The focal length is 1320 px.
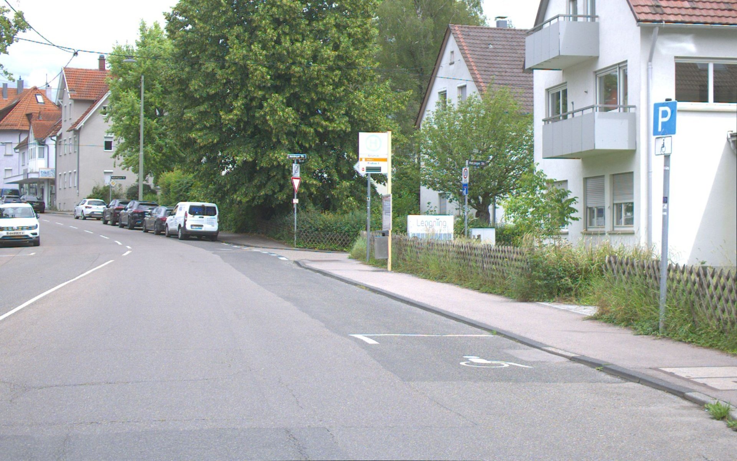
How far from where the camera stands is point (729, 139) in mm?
33644

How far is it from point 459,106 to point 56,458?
177 feet

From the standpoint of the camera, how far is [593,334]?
1675 centimetres

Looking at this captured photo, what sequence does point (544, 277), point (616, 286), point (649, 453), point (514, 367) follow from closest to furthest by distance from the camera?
point (649, 453) < point (514, 367) < point (616, 286) < point (544, 277)

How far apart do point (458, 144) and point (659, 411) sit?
49.5 meters

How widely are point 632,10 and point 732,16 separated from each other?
2646 mm

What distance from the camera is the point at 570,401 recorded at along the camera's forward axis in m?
11.0

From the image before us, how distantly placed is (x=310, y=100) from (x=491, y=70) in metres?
11.6

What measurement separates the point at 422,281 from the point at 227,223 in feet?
110

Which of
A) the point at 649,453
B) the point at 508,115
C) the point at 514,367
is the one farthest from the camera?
the point at 508,115

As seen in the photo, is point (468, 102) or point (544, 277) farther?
point (468, 102)

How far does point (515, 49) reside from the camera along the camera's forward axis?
69781 mm

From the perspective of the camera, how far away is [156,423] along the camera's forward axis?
956cm

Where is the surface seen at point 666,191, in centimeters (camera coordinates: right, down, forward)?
(762, -87, 3331)

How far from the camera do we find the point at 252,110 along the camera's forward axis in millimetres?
59887

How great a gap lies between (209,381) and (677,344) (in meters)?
6.30

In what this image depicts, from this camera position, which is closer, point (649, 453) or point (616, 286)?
point (649, 453)

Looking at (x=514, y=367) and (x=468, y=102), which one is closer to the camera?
(x=514, y=367)

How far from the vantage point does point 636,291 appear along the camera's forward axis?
1728 centimetres

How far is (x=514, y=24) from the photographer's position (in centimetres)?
7154

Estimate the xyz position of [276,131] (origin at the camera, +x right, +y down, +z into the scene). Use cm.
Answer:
(-414, -435, 6127)

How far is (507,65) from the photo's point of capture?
224ft

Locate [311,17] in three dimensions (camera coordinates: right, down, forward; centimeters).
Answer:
(-252, -957, 6097)
